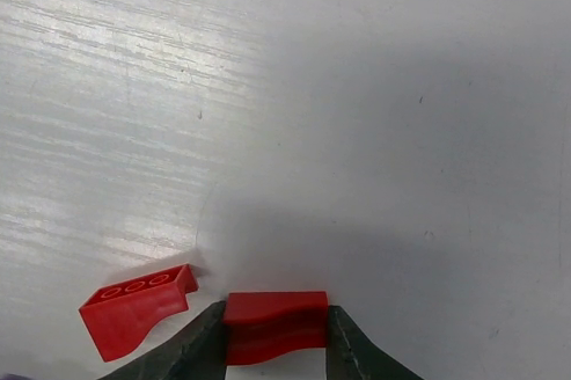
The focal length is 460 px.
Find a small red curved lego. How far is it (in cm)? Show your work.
Pixel: (123, 312)
Opposite edges: (89, 333), (195, 280)
Size in the image = √((195 - 89)² + (333 - 280)²) = 119 px
True size ≈ 3.5 cm
Distance from the camera = focal length × true size / size in the image = 460 × 3.5 / 119 = 13.5 cm
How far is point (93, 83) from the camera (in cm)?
12.4
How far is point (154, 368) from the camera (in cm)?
9.0
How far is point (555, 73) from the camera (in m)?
0.125
